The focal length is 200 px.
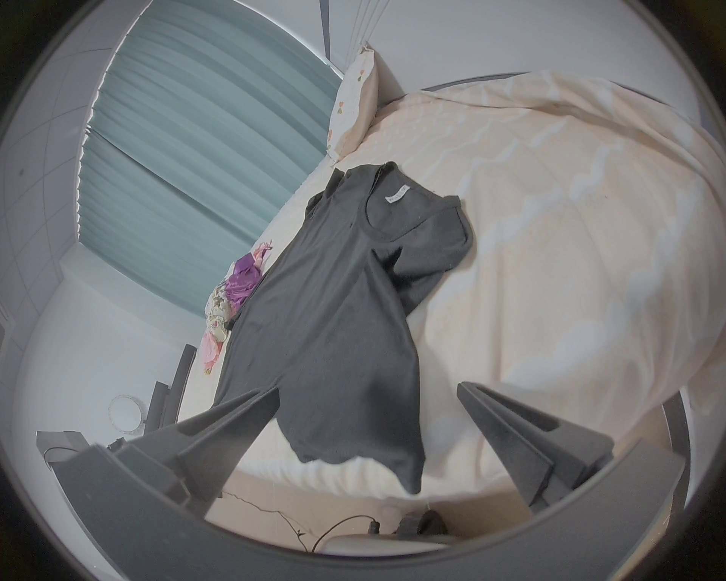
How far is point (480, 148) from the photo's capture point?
0.16 m

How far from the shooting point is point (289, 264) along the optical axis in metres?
0.38

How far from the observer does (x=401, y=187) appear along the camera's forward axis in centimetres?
23.0

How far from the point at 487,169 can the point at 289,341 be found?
0.925 feet

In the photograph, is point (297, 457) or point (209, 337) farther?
point (209, 337)

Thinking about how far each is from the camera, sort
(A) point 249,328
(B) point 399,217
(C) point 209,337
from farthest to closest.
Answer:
(C) point 209,337 > (A) point 249,328 > (B) point 399,217

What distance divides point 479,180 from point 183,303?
3.10 m

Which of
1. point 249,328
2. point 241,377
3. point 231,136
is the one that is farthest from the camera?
point 231,136

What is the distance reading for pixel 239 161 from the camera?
4.085ft

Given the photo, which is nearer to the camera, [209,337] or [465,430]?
[465,430]

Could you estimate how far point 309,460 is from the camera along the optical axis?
0.13 metres

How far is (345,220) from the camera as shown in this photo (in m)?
0.29

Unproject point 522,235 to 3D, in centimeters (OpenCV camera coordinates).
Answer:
(9.7, -3.3, 9.5)

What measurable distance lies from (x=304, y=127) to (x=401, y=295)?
1.70m

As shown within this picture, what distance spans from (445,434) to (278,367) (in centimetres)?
20.4

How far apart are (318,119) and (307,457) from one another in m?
1.80

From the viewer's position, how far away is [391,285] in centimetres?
14.9

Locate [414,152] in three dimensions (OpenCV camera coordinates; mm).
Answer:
(84, -219, 266)

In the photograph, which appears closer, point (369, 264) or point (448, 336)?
point (448, 336)

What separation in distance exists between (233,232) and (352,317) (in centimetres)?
199.1

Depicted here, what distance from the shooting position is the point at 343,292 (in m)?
0.20

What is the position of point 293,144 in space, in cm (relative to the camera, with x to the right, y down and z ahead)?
(-53.2, -113.7, 125.9)

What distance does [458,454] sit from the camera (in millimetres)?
77
